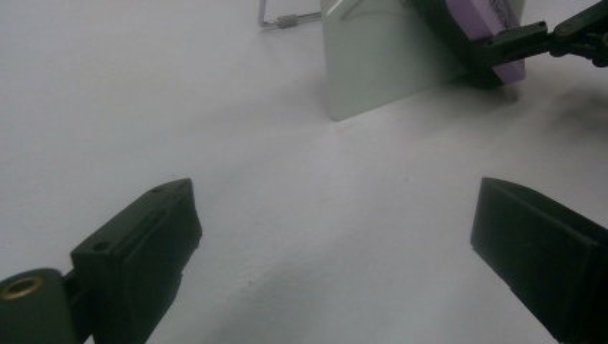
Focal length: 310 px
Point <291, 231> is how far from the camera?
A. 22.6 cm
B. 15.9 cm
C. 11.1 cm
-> B
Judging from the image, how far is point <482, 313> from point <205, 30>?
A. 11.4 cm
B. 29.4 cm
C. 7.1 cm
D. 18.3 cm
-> B
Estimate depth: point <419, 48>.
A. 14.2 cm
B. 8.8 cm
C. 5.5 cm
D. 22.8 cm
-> D
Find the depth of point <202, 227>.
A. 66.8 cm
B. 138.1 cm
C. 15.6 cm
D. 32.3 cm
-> C
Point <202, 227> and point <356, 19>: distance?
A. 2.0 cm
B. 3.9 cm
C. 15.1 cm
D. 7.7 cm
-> C
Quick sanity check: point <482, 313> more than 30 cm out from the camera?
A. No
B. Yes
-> A
